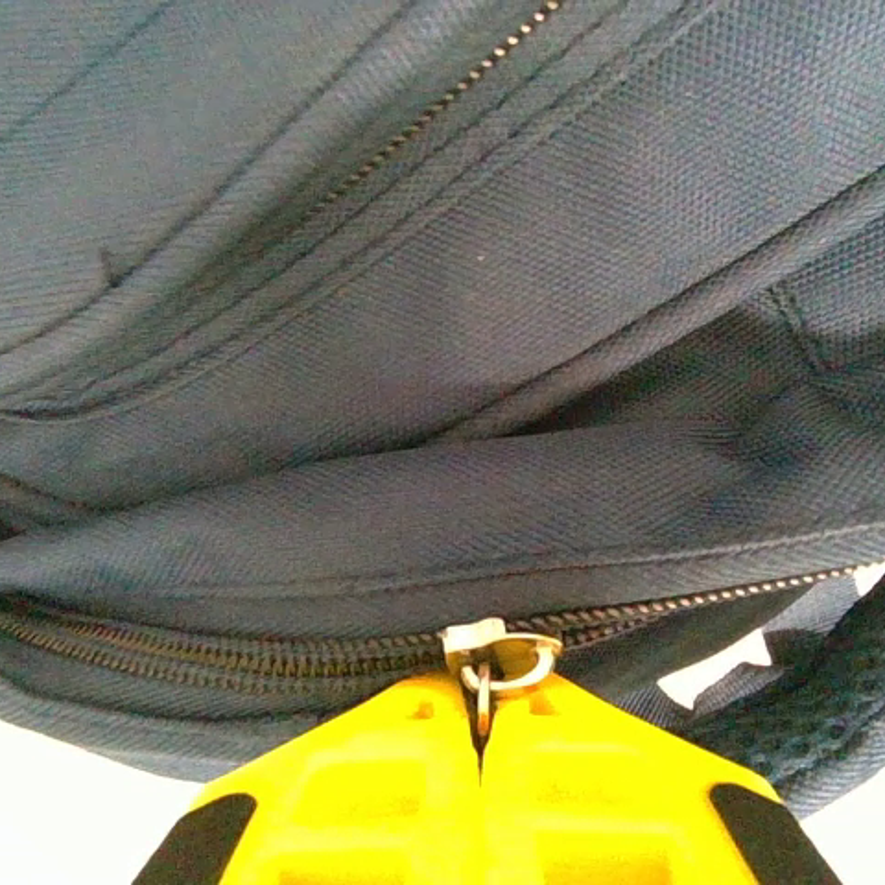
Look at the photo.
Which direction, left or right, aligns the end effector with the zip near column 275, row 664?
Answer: Easy: left.
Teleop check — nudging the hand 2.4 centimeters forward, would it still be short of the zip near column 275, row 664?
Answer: no
